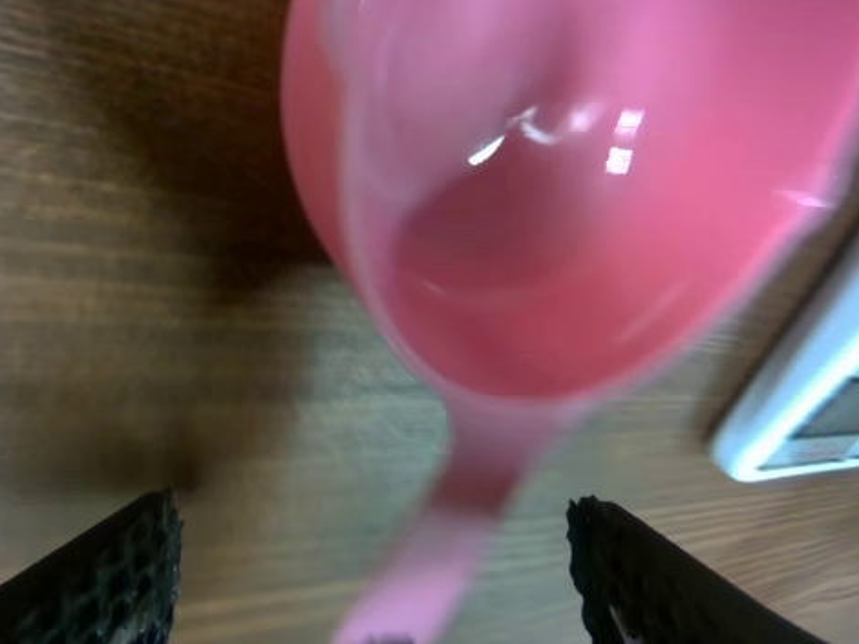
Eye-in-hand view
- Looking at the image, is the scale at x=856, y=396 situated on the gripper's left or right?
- right
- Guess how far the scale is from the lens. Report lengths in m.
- approx. 0.172 m
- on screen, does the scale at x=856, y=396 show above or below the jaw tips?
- above
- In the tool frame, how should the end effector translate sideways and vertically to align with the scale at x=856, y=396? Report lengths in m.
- 0.138 m right and 0.025 m down
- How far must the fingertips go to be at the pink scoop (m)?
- approx. 0.068 m
